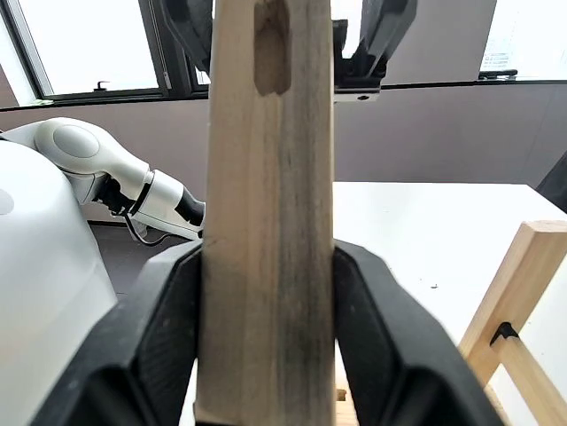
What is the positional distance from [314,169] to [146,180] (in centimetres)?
33.6

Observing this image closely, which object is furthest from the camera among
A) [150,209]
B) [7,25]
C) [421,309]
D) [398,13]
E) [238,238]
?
[7,25]

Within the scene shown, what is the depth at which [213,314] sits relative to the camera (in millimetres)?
82

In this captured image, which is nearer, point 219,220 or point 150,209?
point 219,220

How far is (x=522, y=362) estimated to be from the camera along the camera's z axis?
215 millimetres

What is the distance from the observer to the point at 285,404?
78 millimetres

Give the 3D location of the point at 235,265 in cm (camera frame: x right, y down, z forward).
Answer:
(-1.2, 1.1, 8.3)

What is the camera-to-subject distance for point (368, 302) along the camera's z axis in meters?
0.063

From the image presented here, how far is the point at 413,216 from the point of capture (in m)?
0.663

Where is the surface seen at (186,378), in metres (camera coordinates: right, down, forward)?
(-0.025, 0.042, 0.076)

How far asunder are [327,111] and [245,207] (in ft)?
0.139

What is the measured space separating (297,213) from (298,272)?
0.018 meters

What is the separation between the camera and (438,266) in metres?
0.515

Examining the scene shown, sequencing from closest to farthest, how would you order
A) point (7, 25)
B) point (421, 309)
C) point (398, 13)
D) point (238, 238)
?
point (421, 309) → point (238, 238) → point (398, 13) → point (7, 25)

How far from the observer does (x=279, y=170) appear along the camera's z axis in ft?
0.283

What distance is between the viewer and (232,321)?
0.266 feet

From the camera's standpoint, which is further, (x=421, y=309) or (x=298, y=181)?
(x=298, y=181)

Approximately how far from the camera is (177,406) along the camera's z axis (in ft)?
0.232

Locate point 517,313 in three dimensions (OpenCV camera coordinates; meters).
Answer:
(0.202, 0.070, 0.223)

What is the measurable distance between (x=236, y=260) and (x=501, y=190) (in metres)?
0.923

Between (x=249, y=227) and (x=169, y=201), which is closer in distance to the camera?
(x=249, y=227)

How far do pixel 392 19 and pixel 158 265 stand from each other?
0.136 meters
